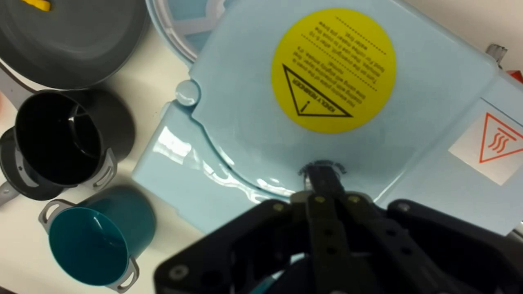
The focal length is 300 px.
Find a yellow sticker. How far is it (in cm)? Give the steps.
Position in the image: (334, 70)
Edge pixels: (271, 70), (396, 70)
Apparent span = 396 − 271 = 125 px
Real span ≈ 6.5 cm
Depth = focal length × real span ÷ apparent span = 300 × 6.5 ÷ 125 = 15.6 cm
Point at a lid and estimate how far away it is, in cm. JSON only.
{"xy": [335, 144], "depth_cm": 17.0}
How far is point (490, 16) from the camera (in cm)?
31.8
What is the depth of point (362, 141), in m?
0.168
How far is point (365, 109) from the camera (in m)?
0.162
